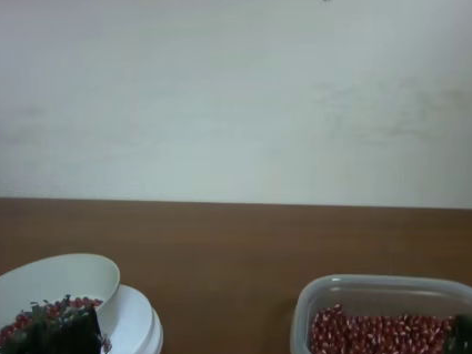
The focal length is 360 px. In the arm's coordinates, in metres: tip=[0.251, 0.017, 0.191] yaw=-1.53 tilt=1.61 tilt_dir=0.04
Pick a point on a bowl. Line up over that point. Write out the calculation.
Bowl: at (79, 274)
Where the gripper would land: below the picture
Error right in the picture: about -0.202 m
Error up in the picture: about 0.220 m
Picture right, in the arm's axes = (cos(yaw), sin(yaw)) = (cos(-1.53), sin(-1.53)) = (0.041, -0.999)
Picture up, in the arm's axes = (-sin(yaw), cos(yaw)) = (0.999, 0.041)
Move = error right * picture right + error up * picture up = -0.202 * (0.041, -0.999) + 0.220 * (0.999, 0.041) = (0.211, 0.211) m
Target = tip + move = (0.251, 0.017) + (0.211, 0.211) = (0.462, 0.228) m
Distance to move = sqrt(0.211^2 + 0.211^2) = 0.298 m
Lined up before the move (within 0.02 m)? 0.298 >= 0.02, so no
